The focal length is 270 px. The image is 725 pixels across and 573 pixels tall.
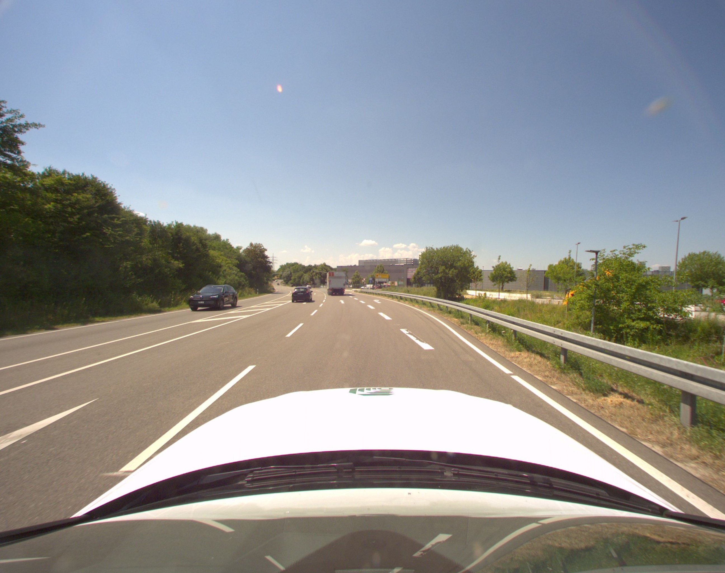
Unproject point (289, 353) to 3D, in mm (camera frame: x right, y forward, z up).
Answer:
(-1761, 6115, -1529)

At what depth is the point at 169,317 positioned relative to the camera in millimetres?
13624

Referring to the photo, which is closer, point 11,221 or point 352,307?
point 11,221

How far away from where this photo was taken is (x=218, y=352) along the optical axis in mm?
6261

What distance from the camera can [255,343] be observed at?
741 cm

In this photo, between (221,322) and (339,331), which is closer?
(339,331)

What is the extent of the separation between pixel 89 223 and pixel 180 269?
12754mm

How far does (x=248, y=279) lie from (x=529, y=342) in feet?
174

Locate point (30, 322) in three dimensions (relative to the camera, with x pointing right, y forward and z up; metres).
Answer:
(-14.37, 11.58, -1.57)

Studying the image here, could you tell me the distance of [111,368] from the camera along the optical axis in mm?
5149

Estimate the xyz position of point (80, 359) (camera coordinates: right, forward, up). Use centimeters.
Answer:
(-611, 577, -156)

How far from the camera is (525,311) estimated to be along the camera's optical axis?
21.7m

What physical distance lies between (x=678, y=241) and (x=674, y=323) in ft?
92.1

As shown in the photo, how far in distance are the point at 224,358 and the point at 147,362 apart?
1501 millimetres

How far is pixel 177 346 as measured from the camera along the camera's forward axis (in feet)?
22.8

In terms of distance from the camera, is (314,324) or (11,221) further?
(11,221)

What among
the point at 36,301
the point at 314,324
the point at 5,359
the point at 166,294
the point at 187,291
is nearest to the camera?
the point at 5,359

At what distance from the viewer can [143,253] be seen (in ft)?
69.1

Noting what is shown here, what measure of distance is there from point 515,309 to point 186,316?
77.4ft

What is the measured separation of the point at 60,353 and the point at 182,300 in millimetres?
18894

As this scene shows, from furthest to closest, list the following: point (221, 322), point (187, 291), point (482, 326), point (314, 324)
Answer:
point (187, 291) → point (221, 322) → point (314, 324) → point (482, 326)

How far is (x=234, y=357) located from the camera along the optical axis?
582cm

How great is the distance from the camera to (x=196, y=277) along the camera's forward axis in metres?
32.4
